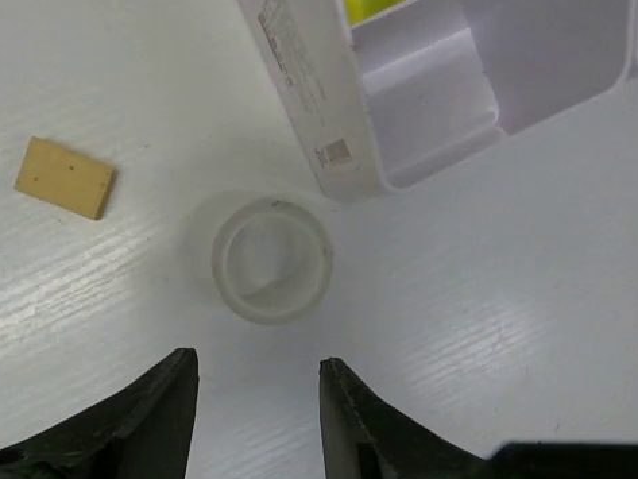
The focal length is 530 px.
1. Align with the tan eraser near (65, 177): left or right?
a. left
b. right
a.
2. What lateral offset separates the containers near (297, 57) from the gripper's fingertips in centimeters?
right by 1.2cm
3. What is the distance between the camera and the tan eraser near (65, 177)?
a. 42.5cm
b. 20.4cm
c. 88.5cm
b.
4. Along the tool's pointing axis, how far past the tip is the containers near (297, 57)?
a. 15.3cm
b. 9.7cm
c. 24.1cm
d. 6.2cm
b.
